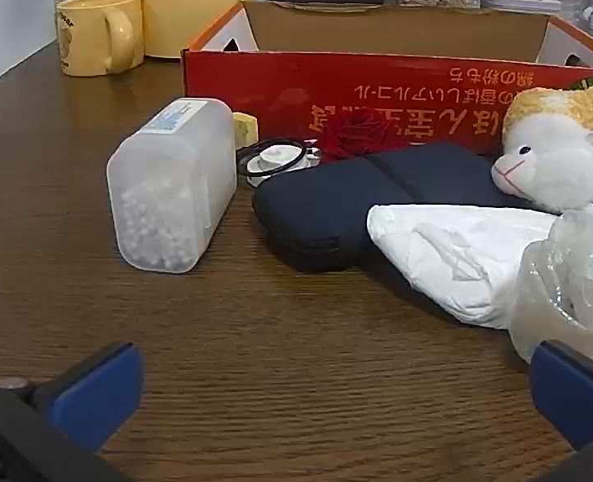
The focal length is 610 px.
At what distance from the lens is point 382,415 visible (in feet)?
0.717

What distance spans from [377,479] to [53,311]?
0.168 m

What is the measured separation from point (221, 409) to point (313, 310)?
0.070 meters

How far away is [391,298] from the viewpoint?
279 millimetres

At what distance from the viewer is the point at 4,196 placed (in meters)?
0.375

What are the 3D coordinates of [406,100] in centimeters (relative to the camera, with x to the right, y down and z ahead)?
(7.4, -9.4, 39.9)

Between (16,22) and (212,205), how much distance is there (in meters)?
0.775

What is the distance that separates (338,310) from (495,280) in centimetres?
7.1

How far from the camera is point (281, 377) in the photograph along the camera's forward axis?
23.8cm

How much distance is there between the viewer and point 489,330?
0.257 metres

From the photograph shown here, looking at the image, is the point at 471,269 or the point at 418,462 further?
the point at 471,269

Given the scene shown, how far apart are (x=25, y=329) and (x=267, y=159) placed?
17.7cm

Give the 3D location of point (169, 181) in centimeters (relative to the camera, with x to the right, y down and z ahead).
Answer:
(-5.9, -2.7, 27.7)

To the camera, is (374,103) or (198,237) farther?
(374,103)

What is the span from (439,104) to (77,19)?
39.8cm

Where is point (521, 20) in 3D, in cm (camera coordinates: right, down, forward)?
(23.1, -22.6, 57.0)

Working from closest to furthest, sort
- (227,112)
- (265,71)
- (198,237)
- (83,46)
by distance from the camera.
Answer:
1. (198,237)
2. (227,112)
3. (265,71)
4. (83,46)

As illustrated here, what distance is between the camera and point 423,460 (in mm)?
199

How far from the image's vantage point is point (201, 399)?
0.228 meters

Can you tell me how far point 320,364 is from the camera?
24.3cm

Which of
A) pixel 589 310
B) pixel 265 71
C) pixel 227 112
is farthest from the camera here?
pixel 265 71

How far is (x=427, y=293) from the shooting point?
0.261m

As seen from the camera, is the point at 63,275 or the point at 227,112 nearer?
the point at 63,275
